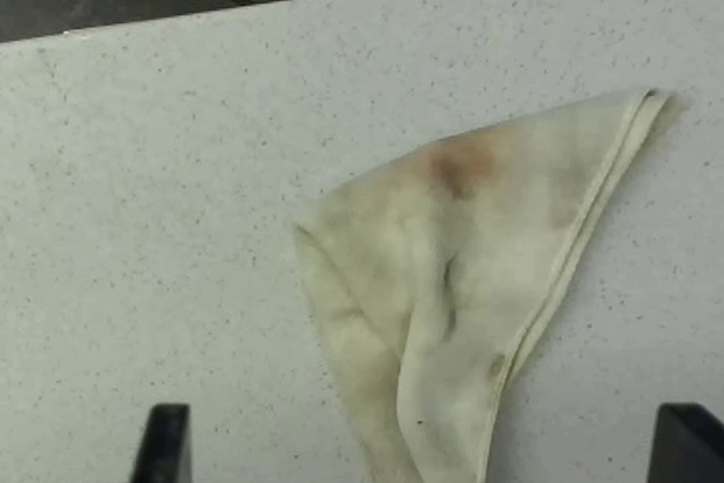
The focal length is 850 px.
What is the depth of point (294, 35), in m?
0.451
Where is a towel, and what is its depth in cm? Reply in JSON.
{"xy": [442, 240], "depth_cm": 46.3}
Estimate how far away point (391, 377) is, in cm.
49.1
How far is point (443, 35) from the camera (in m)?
0.448
